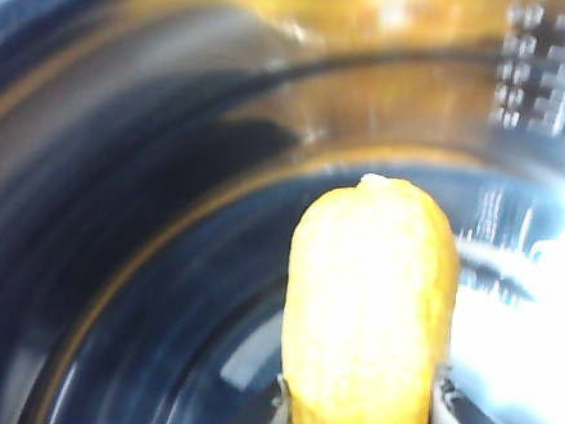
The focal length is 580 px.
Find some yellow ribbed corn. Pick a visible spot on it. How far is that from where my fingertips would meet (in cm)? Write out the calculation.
Where the fingertips would meet: at (360, 392), depth ≈ 13.4 cm
Yellow ribbed corn: at (374, 262), depth ≈ 12.3 cm
Ahead = object depth - fingertip depth = 12.3 - 13.4 = -1.1 cm
Right of the fingertips ≈ 0.3 cm
Down from the fingertips ≈ -3.0 cm
Straight-line distance = √(ahead² + right² + down²) = √((-1.1)² + 0.3² + (-3.0)²) = 3.2 cm
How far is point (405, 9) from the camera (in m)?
0.126
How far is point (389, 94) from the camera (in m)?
0.145
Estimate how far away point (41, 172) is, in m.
0.132
